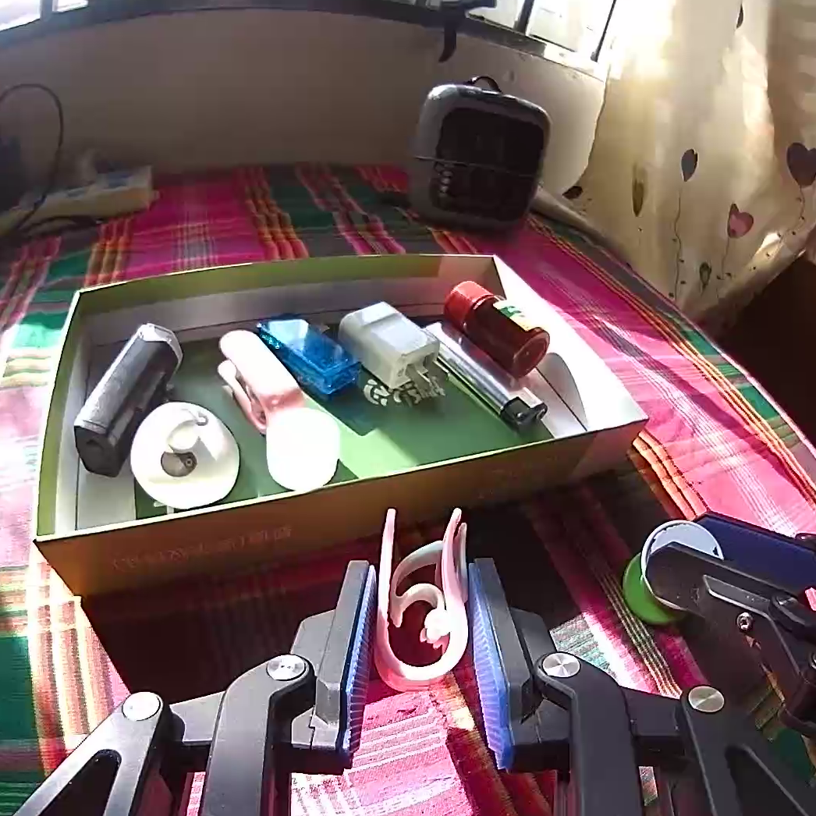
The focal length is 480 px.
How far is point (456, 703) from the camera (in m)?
0.137
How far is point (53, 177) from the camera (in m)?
0.316
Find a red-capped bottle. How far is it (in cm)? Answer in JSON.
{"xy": [496, 330], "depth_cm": 23.8}
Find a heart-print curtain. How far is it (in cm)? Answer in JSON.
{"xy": [730, 115], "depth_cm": 41.1}
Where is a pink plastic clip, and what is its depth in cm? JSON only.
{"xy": [418, 613], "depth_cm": 12.3}
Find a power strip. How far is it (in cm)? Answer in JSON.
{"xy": [99, 193], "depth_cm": 30.8}
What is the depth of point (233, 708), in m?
0.066
